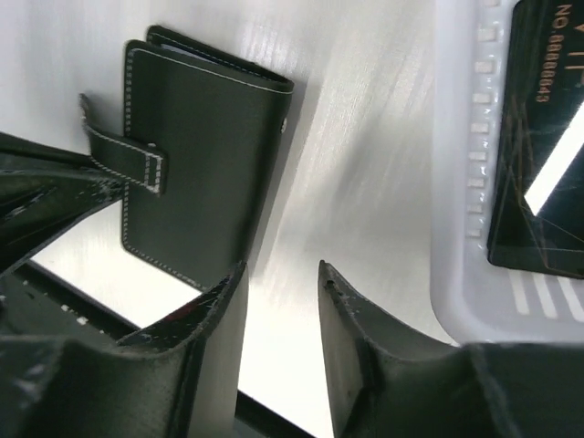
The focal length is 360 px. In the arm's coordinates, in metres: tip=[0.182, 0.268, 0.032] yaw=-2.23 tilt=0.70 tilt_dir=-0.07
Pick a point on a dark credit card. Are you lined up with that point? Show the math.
Dark credit card: at (536, 233)
Going straight down, the gripper lands at: (303, 252)
Gap right in the picture ≈ 0.087 m
Gap up in the picture ≈ 0.027 m
Picture right, in the arm's axes = (cos(yaw), sin(yaw)) = (cos(-2.23), sin(-2.23)) = (-0.612, -0.790)
Picture up, in the arm's axes = (-sin(yaw), cos(yaw)) = (0.790, -0.612)
Move = gap right · picture right + gap up · picture up = 0.087 · (-0.612, -0.790) + 0.027 · (0.790, -0.612) = (-0.032, -0.085) m
Goal = tip + move = (0.182, 0.268) + (-0.032, -0.085) = (0.150, 0.183) m
Distance to move = √((-0.032)² + (-0.085)²) = 0.091 m
Lined up (within 0.02 m)? 0.091 ≥ 0.02, so no
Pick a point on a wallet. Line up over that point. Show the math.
Wallet: at (193, 155)
Going straight down, the gripper lands at: (303, 252)
Gap right in the picture ≈ -0.043 m
Gap up in the picture ≈ 0.045 m
Picture right, in the arm's axes = (cos(yaw), sin(yaw)) = (cos(-2.23), sin(-2.23)) = (-0.612, -0.790)
Picture up, in the arm's axes = (-sin(yaw), cos(yaw)) = (0.790, -0.612)
Move = gap right · picture right + gap up · picture up = -0.043 · (-0.612, -0.790) + 0.045 · (0.790, -0.612) = (0.062, 0.006) m
Goal = tip + move = (0.182, 0.268) + (0.062, 0.006) = (0.244, 0.274) m
Distance to move = √(0.062² + 0.006²) = 0.062 m
Lined up to begin with (within 0.02 m)? 0.062 ≥ 0.02, so no
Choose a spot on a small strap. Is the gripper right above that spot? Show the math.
Small strap: at (134, 161)
Going straight down, the gripper lands at: (303, 252)
Gap right in the picture ≈ -0.075 m
Gap up in the picture ≈ 0.040 m
Picture right, in the arm's axes = (cos(yaw), sin(yaw)) = (cos(-2.23), sin(-2.23)) = (-0.612, -0.790)
Picture up, in the arm's axes = (-sin(yaw), cos(yaw)) = (0.790, -0.612)
Move = gap right · picture right + gap up · picture up = -0.075 · (-0.612, -0.790) + 0.040 · (0.790, -0.612) = (0.077, 0.035) m
Goal = tip + move = (0.182, 0.268) + (0.077, 0.035) = (0.259, 0.303) m
Distance to move = √(0.077² + 0.035²) = 0.085 m
Lined up (within 0.02 m)? 0.085 ≥ 0.02, so no
